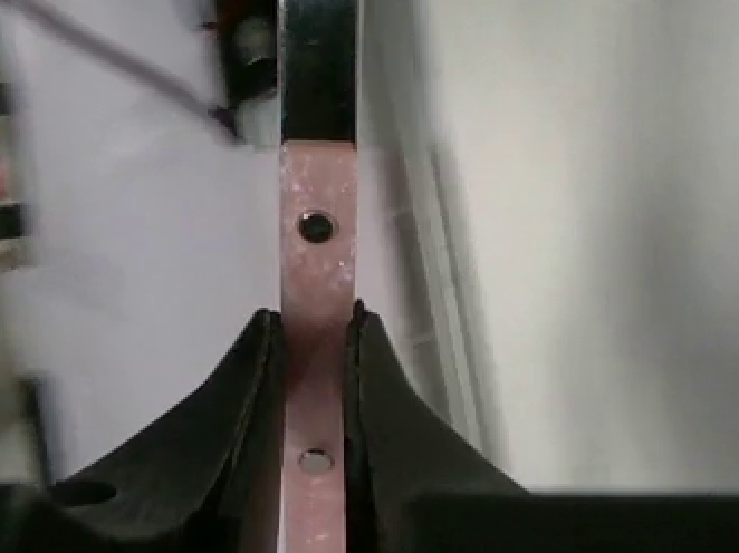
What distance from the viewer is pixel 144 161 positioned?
21.44 inches

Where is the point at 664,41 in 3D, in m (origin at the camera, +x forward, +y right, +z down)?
(0.232, 0.079, -0.063)

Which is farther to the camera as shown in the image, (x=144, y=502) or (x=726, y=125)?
(x=726, y=125)

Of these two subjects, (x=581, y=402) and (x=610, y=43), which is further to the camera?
(x=581, y=402)

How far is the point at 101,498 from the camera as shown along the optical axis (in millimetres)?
71

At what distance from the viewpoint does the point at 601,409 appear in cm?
27.1

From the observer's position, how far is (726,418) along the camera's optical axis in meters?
0.236

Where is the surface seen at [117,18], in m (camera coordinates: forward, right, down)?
(0.550, -0.162, -0.165)

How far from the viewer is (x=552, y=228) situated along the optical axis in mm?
276

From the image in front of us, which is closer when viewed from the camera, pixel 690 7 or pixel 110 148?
pixel 690 7

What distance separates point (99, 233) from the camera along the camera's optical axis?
0.642 meters

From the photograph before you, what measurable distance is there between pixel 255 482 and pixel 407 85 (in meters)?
0.260

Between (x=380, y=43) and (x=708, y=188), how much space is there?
0.495 feet

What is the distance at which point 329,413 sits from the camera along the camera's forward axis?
137mm

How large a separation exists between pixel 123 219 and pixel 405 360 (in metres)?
0.313

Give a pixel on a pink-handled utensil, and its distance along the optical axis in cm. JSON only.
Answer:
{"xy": [318, 219], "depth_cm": 13.0}

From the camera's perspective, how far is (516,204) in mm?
287

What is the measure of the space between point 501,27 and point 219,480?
0.762 ft
